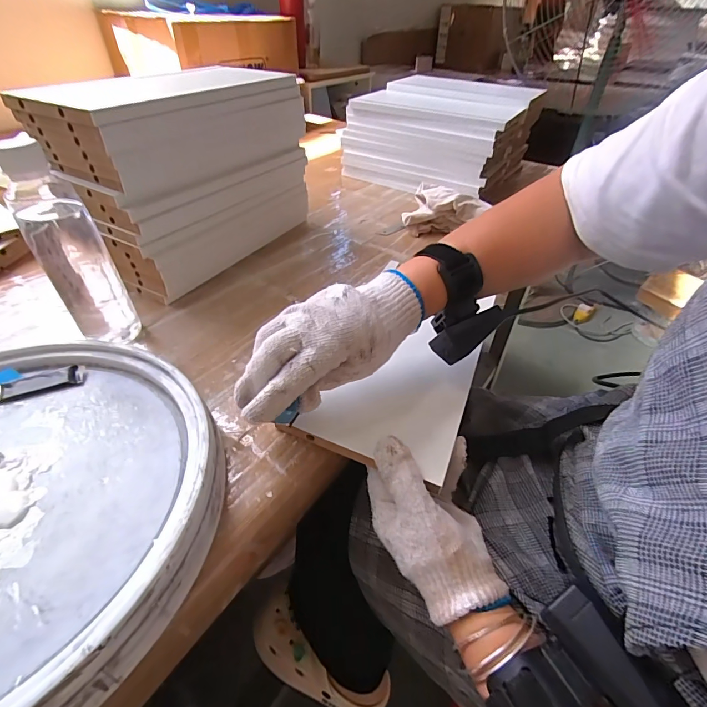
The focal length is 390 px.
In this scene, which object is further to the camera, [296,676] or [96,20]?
[96,20]

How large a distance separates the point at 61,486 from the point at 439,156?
73.5 cm

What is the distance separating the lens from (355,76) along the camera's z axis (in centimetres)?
157.0

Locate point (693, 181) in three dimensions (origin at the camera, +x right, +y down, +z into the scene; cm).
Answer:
(20.9, -10.5, 24.0)

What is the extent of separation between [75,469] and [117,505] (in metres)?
0.05

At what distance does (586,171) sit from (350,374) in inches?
9.50

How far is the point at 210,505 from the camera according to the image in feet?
0.86

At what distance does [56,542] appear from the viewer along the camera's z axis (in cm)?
24.0

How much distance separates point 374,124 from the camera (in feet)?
2.49

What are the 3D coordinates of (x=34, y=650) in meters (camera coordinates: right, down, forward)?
(-0.161, 0.150, 0.198)

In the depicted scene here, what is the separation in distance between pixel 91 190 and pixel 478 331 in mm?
415

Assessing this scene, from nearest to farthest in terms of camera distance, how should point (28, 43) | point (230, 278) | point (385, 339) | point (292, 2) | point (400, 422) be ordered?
point (385, 339), point (400, 422), point (230, 278), point (28, 43), point (292, 2)

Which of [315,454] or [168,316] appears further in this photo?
[168,316]

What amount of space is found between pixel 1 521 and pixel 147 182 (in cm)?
32.0

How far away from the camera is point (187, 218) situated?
454mm

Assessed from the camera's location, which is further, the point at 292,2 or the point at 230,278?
the point at 292,2

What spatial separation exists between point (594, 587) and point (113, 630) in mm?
292

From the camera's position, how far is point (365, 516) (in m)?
0.37

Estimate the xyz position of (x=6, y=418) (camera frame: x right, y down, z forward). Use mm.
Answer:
(-274, 52, 309)

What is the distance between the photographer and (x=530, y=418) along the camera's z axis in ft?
1.44

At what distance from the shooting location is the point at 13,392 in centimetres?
32.6

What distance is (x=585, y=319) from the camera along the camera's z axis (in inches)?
71.05

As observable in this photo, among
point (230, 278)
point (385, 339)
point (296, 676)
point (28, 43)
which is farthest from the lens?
point (28, 43)
